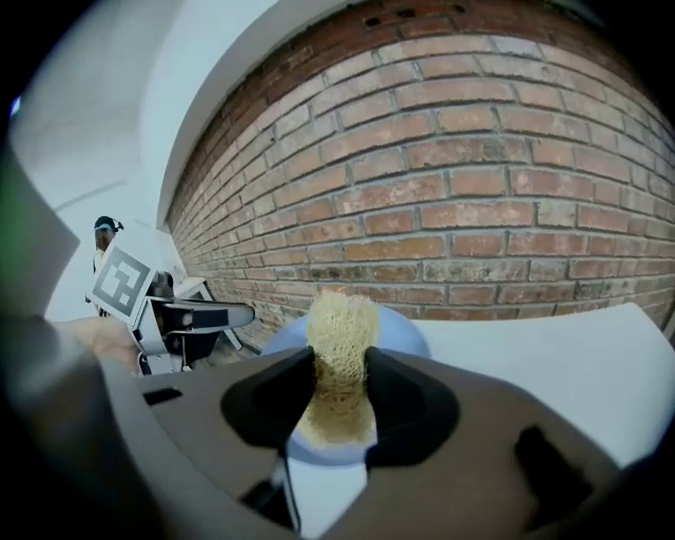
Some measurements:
<question>Between the sponge seen at (x=341, y=327) and the plate seen at (x=406, y=331), which is at greater depth?</question>
<answer>the plate</answer>
<question>Compute the depth of point (x=251, y=354) in camera coordinates.</question>
<answer>about 128.6 cm</answer>
<question>Kindly provide the distance between the plate seen at (x=406, y=331) and the sponge seen at (x=341, y=327).</question>
<answer>about 17.5 cm</answer>
